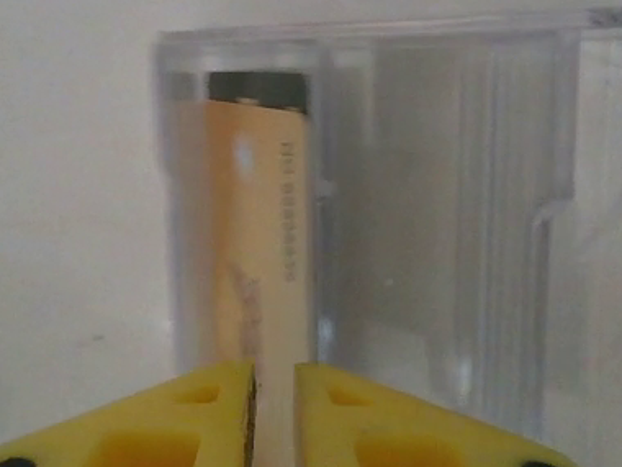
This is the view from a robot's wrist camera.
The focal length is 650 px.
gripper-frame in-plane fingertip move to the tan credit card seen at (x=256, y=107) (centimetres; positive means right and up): +0, +3
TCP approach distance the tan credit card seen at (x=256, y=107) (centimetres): 4
